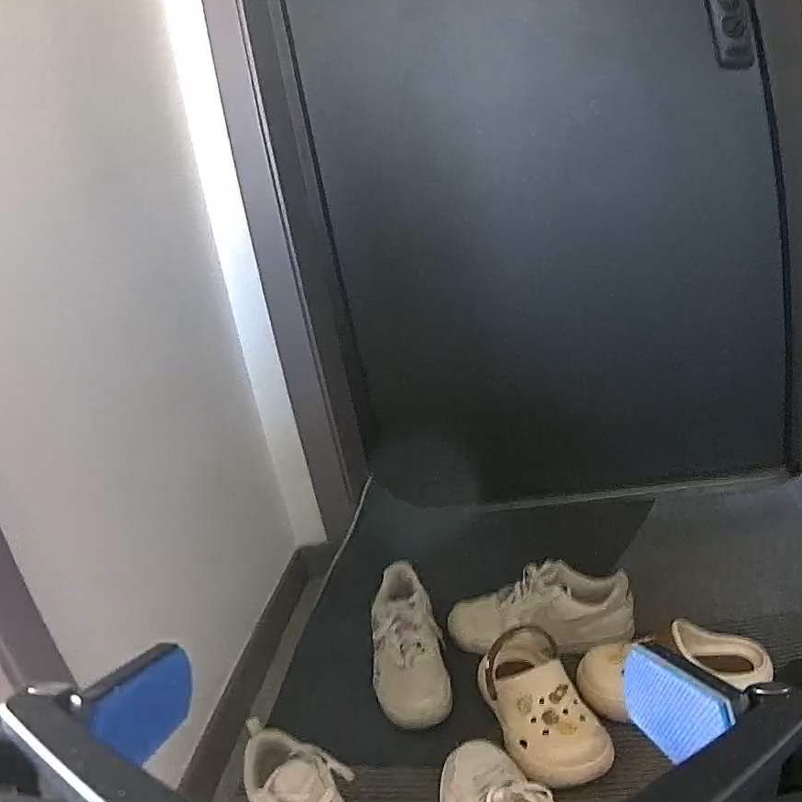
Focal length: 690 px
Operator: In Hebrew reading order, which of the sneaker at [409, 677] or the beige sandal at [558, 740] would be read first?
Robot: The beige sandal
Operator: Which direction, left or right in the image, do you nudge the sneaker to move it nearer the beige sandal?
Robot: Right
